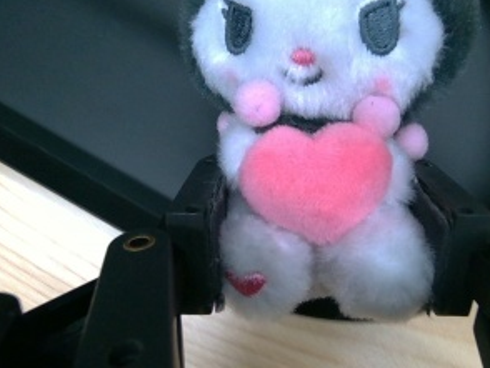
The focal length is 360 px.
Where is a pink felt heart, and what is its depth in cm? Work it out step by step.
Pixel: (315, 177)
Endpoints: (256, 144), (376, 204)
Apparent size = sqrt((376 - 256)**2 + (204 - 144)**2) = 134 px
Real size ~ 2.4 cm
Distance = focal length * real size / apparent size = 360 * 2.4 / 134 = 6.4 cm
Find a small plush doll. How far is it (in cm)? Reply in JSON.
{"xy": [324, 47], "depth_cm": 6.8}
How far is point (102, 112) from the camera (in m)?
0.138
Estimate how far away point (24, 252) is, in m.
0.138
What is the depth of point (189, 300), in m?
0.075
